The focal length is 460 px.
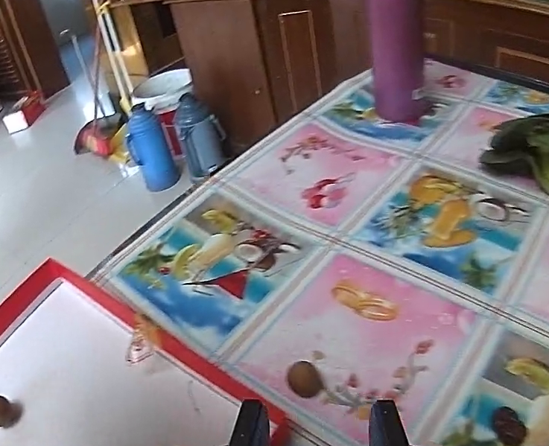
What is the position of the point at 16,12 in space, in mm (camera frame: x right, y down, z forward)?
(-1972, -1673, 2846)

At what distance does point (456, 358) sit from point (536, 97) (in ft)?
1.38

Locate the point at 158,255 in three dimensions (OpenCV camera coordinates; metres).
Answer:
(-0.102, 0.027, 0.395)

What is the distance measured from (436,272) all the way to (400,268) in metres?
0.03

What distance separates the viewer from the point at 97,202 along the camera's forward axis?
190.3 cm

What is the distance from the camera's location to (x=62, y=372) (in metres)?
0.31

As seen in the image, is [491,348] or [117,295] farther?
[117,295]

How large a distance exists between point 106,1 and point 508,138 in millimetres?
1963

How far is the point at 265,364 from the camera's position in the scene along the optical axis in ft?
1.00

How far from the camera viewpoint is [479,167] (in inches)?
16.98

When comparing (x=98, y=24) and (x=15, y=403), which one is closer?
(x=15, y=403)

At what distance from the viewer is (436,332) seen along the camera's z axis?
0.30 meters

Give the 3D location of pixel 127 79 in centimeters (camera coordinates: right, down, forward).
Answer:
(-71.2, -70.9, 207.8)

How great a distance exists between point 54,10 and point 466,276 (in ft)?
15.62

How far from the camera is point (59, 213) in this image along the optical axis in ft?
6.26

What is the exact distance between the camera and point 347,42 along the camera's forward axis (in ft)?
4.73

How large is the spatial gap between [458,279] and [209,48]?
59.67 inches

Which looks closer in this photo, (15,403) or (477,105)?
(15,403)

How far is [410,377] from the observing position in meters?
0.28

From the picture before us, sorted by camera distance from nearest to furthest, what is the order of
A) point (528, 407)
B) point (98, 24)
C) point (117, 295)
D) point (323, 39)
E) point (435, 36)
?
point (528, 407)
point (117, 295)
point (435, 36)
point (323, 39)
point (98, 24)

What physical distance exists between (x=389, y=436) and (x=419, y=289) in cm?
24.9

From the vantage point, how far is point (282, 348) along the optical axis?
0.31m

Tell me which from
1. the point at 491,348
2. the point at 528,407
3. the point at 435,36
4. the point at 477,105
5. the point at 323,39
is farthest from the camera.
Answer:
the point at 323,39
